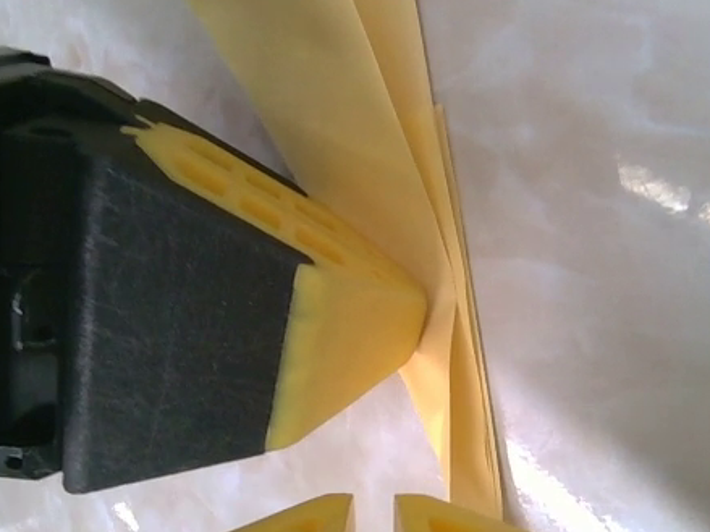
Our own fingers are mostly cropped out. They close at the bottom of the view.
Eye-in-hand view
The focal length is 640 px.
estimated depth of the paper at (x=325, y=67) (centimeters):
14.7
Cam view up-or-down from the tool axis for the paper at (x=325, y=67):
up
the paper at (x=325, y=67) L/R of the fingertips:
left
